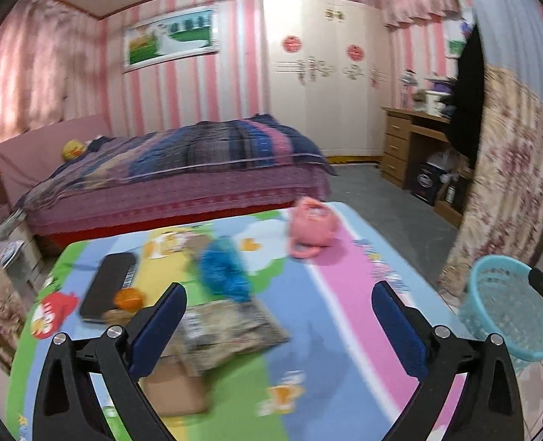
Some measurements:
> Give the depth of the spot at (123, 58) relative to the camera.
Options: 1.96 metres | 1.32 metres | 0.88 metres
1.96 metres
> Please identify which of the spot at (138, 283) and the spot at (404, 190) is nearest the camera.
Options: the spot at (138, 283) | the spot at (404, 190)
the spot at (138, 283)
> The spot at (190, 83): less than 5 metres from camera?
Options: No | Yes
Yes
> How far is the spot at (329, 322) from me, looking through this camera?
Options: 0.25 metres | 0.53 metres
0.25 metres
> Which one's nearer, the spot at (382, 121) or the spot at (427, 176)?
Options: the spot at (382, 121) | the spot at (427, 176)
the spot at (427, 176)
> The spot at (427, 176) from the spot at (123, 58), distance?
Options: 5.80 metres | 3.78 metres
3.78 metres
